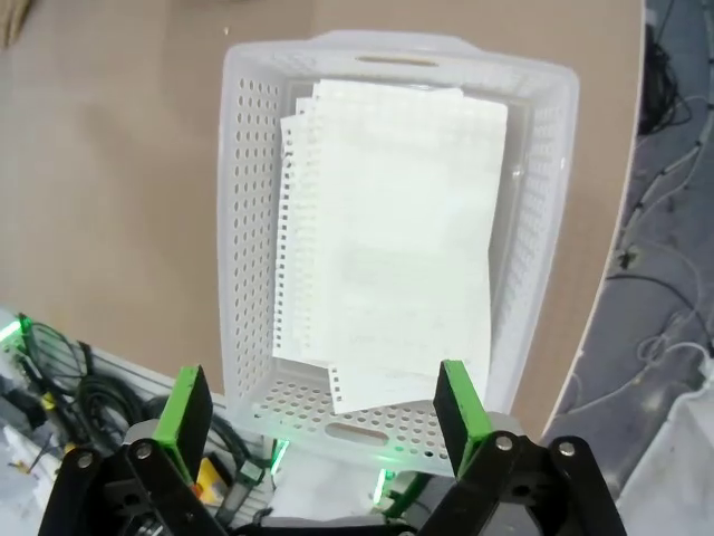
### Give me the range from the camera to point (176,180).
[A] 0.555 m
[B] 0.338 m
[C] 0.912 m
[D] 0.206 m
B

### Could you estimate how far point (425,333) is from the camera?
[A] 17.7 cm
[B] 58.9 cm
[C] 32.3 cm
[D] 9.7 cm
C

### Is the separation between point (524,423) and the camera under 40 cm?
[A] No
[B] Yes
B

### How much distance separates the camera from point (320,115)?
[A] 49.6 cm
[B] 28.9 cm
B

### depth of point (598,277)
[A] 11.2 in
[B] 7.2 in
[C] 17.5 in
A

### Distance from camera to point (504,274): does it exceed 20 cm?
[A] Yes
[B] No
A

